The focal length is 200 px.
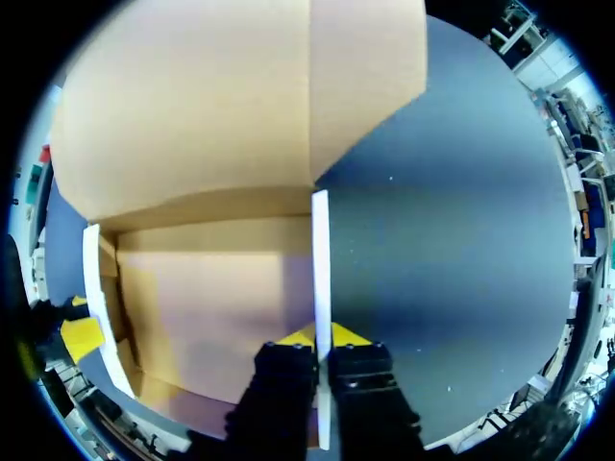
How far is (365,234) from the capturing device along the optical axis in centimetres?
12.0

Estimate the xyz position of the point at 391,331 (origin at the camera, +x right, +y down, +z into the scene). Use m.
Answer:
(0.046, 0.055, 0.118)

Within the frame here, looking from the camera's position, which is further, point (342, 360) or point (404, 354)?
point (404, 354)

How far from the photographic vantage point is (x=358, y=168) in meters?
0.12

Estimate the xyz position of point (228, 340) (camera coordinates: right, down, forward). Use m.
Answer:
(-0.063, 0.063, 0.115)

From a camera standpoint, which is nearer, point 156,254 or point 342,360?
point 342,360

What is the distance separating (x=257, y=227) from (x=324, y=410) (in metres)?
0.11

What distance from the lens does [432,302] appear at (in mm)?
119

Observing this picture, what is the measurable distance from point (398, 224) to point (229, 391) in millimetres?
176

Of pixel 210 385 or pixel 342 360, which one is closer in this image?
pixel 342 360

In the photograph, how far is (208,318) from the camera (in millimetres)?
115

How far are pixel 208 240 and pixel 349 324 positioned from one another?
0.344ft

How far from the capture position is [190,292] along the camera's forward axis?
11.5 centimetres

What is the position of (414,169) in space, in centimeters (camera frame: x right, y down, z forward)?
(6.5, -5.4, 12.2)

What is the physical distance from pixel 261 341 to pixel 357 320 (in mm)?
63

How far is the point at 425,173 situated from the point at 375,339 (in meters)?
0.12

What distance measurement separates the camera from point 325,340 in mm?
77

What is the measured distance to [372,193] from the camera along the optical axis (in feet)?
0.40

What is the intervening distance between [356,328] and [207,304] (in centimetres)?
9.9

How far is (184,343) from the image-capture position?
0.12 m

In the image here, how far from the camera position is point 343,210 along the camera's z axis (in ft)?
0.39
